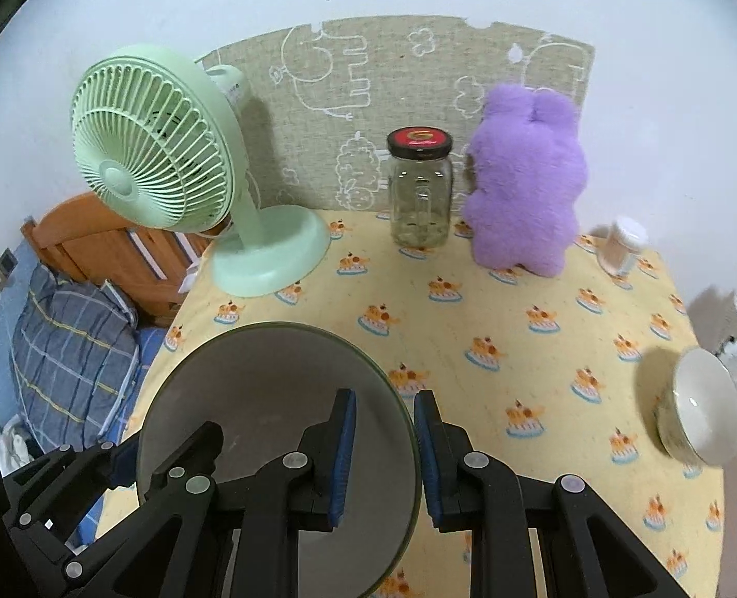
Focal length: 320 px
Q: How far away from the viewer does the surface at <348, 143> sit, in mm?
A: 386 mm
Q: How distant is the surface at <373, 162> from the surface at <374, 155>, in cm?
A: 1.1 cm
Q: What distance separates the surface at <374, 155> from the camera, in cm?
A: 39.3 cm
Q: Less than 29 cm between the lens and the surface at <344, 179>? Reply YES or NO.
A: NO
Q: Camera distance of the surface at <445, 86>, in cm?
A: 30.2 cm
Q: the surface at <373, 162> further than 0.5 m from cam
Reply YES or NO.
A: NO
